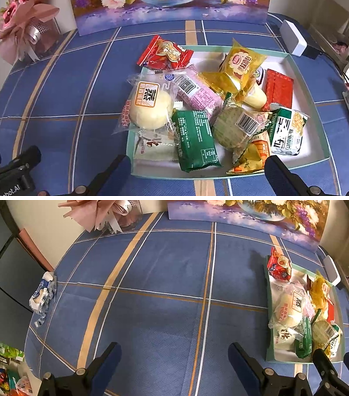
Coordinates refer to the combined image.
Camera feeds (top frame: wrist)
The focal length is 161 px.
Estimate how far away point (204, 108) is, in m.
0.21
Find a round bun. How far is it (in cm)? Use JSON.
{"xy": [150, 112], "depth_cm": 17.7}
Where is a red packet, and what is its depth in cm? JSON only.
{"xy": [165, 54], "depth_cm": 24.6}
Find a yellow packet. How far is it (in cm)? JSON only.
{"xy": [242, 64], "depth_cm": 21.2}
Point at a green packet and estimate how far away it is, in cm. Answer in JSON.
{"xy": [196, 140], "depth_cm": 18.8}
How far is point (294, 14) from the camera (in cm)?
46.8
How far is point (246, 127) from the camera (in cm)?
17.0
